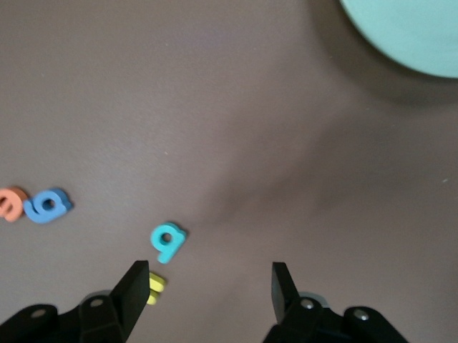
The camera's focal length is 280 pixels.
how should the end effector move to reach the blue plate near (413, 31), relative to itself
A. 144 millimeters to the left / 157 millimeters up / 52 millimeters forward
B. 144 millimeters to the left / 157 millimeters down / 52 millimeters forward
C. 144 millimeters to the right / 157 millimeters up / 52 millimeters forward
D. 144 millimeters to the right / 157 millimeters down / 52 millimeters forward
C
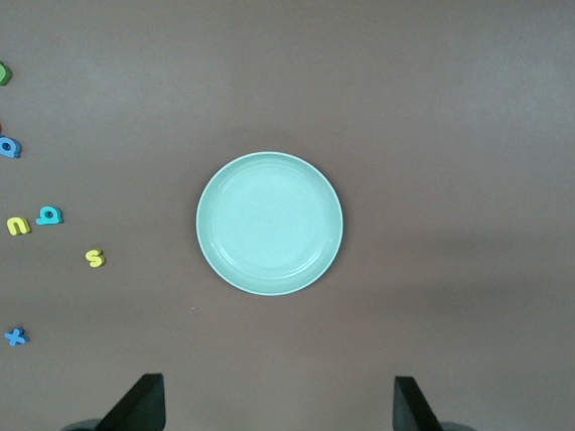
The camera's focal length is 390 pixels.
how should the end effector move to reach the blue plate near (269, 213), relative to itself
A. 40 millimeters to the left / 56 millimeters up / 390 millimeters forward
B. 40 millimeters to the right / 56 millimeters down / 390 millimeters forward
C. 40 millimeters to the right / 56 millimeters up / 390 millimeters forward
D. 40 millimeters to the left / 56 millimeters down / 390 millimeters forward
A
